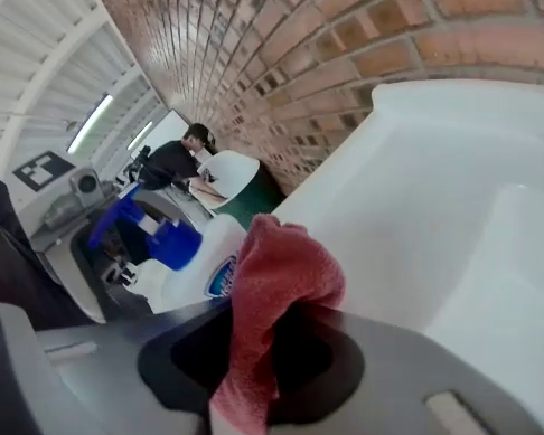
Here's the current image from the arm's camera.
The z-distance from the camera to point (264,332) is 7.2 centimetres.
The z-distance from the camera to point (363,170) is 20.7 centimetres.
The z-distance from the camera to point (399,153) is 18.2 centimetres.
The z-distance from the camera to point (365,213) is 17.7 centimetres.
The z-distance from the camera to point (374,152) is 20.9 centimetres.
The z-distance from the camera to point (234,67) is 48.8 centimetres.
